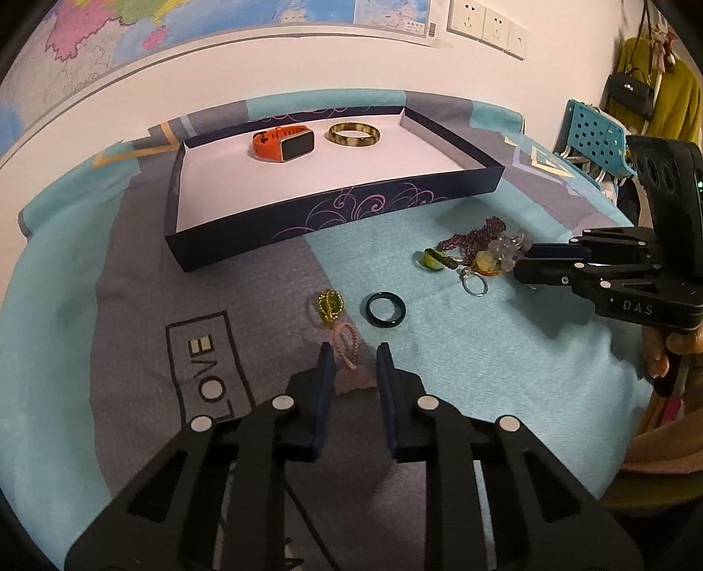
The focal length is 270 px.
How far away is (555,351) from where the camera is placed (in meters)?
0.13

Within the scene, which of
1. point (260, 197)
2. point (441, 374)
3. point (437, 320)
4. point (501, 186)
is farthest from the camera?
point (501, 186)

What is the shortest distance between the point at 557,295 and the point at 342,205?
17.4cm

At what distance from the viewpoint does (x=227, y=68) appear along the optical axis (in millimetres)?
241

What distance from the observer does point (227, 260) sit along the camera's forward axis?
0.16 m

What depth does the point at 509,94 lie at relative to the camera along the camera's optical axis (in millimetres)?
437

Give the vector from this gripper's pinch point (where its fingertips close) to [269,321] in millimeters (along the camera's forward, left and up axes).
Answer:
(7, 44, 15)

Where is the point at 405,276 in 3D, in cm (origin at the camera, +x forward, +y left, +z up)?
(16.4, -3.2, 0.4)

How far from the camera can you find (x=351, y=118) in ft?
0.99

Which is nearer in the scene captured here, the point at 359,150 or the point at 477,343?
the point at 477,343

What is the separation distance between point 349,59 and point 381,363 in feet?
1.36

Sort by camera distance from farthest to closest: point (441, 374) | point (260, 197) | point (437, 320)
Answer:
1. point (260, 197)
2. point (437, 320)
3. point (441, 374)

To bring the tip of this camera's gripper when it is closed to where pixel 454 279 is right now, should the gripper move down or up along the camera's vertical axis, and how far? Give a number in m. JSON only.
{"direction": "up", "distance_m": 0.038}

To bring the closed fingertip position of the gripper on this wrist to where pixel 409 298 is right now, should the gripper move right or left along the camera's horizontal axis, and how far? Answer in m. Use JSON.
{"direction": "right", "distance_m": 0.033}

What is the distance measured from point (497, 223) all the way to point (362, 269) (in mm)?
116

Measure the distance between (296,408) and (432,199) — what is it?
0.19 meters

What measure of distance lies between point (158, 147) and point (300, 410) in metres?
0.37

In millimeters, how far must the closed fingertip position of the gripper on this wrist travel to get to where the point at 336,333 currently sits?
13

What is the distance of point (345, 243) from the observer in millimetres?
178

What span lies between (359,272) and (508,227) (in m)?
0.15

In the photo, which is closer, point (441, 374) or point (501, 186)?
point (441, 374)

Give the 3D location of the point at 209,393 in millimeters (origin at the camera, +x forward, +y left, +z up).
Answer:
(108, 69, -53)

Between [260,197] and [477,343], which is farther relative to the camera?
[260,197]

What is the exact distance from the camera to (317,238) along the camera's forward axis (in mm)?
179

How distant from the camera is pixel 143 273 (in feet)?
0.48

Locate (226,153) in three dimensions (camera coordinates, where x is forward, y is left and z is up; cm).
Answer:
(25.1, 14.1, 14.4)

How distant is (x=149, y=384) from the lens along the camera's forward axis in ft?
0.34
